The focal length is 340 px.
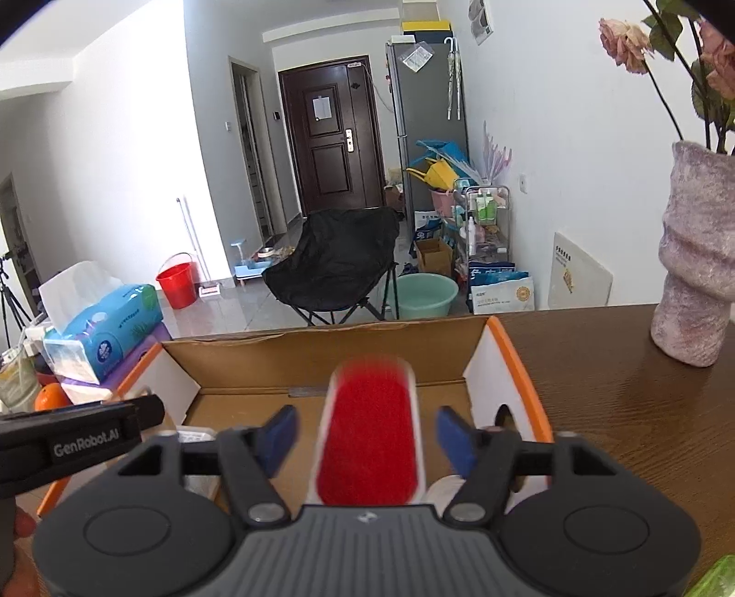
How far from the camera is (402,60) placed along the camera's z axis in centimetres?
198.1

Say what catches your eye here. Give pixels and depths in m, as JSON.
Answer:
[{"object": "blurred red lint brush", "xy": [370, 441], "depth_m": 0.114}]

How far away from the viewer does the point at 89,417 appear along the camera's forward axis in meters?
0.089

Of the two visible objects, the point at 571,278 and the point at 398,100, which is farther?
the point at 398,100

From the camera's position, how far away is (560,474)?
64 mm

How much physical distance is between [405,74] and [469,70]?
515 millimetres

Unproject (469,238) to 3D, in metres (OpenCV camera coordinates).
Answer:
(0.520, -0.482, 1.686)

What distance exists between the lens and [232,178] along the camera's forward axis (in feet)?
8.411

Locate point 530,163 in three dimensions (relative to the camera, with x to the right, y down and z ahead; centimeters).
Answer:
(71.2, -74.1, 126.1)

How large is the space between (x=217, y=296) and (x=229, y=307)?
0.971 ft

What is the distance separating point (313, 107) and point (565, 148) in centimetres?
367.7

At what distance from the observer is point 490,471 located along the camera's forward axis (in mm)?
70

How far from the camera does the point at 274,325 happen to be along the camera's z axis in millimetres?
2027

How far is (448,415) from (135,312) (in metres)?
0.354

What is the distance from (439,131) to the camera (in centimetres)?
229.2

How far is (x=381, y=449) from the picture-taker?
11.1cm

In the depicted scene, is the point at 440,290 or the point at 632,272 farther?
the point at 440,290

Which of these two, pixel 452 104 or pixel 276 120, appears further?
pixel 276 120
